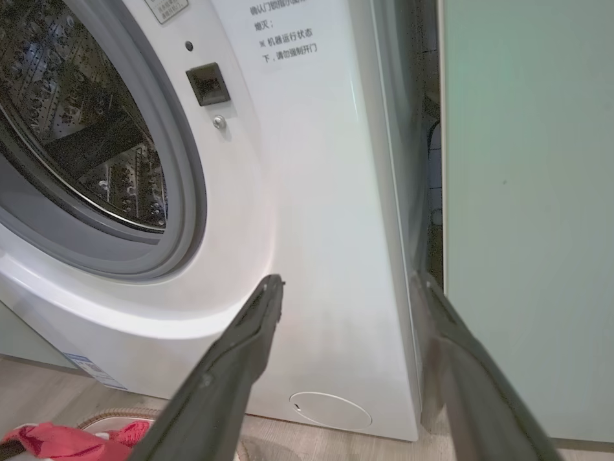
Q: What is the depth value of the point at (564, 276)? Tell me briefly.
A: The distance from the camera to the point at (564, 276) is 19 centimetres.
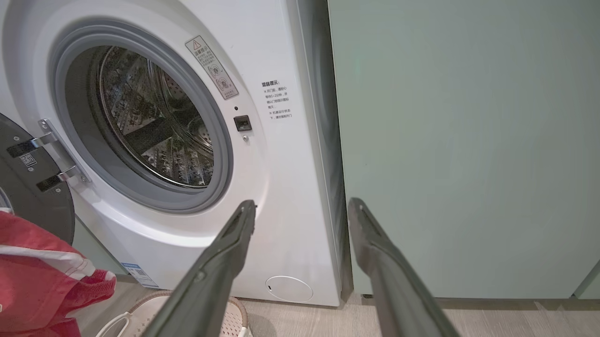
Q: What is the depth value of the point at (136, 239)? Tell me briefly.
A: The distance from the camera to the point at (136, 239) is 53 centimetres.
